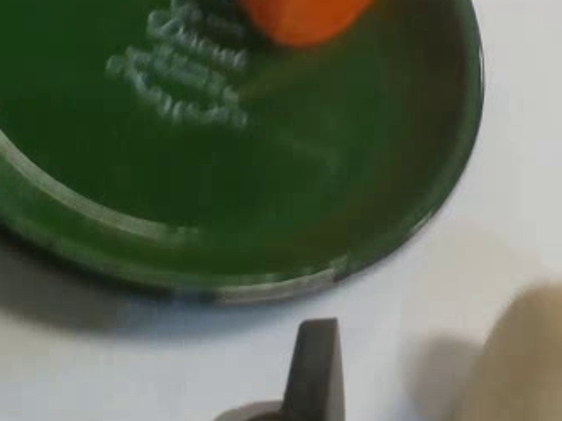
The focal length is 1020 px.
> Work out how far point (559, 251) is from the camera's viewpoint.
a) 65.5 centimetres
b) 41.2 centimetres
b
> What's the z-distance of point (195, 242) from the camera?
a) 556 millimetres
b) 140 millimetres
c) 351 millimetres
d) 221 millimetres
c
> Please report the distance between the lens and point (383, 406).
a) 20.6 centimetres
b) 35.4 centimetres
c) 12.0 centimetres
b
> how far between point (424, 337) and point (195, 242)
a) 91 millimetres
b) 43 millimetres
a
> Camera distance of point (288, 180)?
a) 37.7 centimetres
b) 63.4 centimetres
a
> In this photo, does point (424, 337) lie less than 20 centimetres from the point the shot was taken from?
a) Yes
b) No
b
